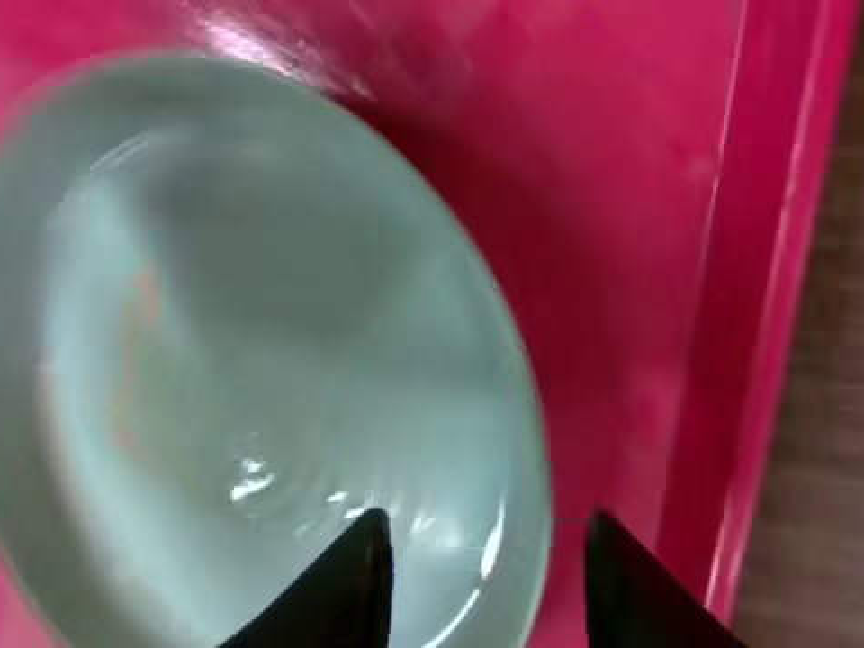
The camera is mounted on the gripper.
fingertip-to-plate at pixel x=225, y=324 distance (centimetres): 8.4
sideways alignment to the tray at pixel x=639, y=215 (centimetres; use signs: + is right): +3.0
